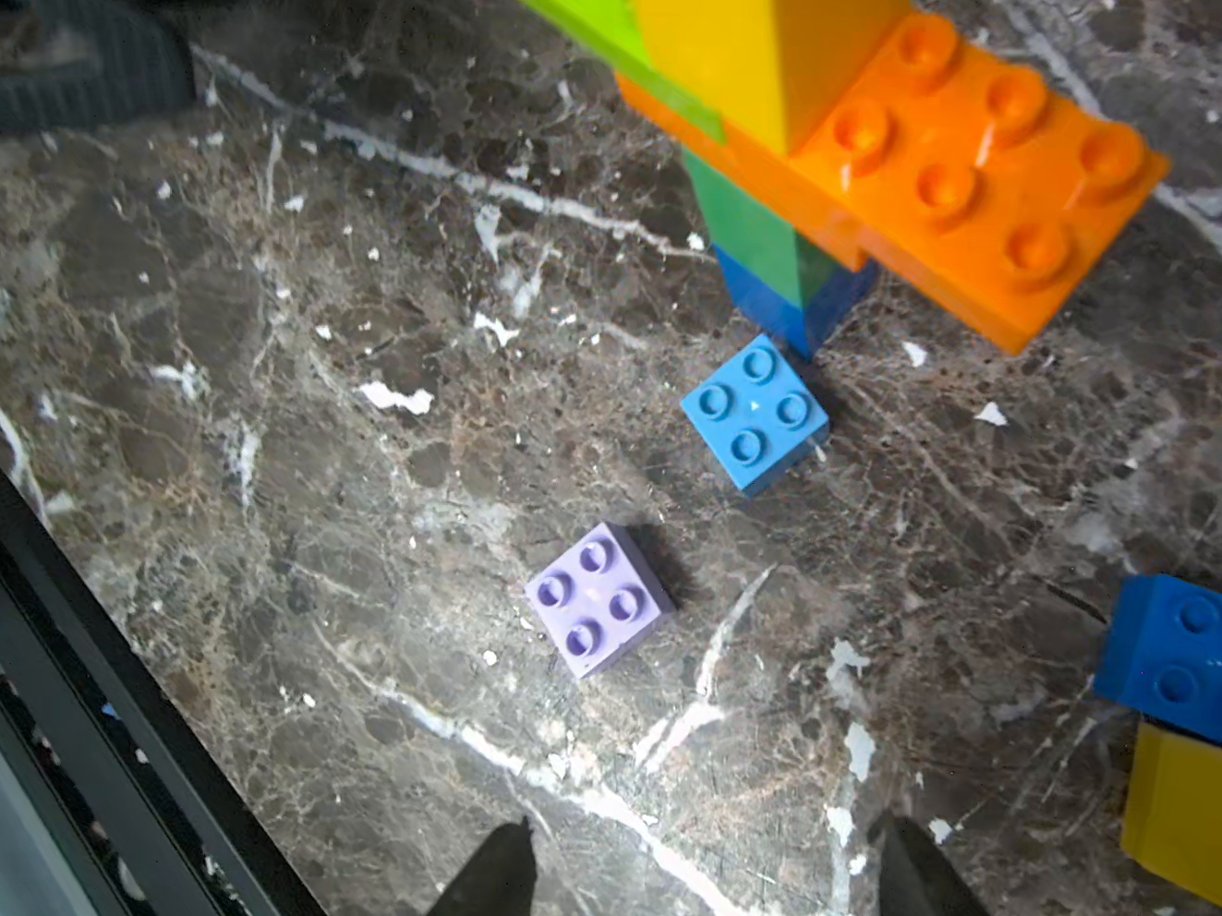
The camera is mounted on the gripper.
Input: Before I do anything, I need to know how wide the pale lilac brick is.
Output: 3 centimeters wide.
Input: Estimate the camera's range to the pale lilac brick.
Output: It's about 18 centimeters away.
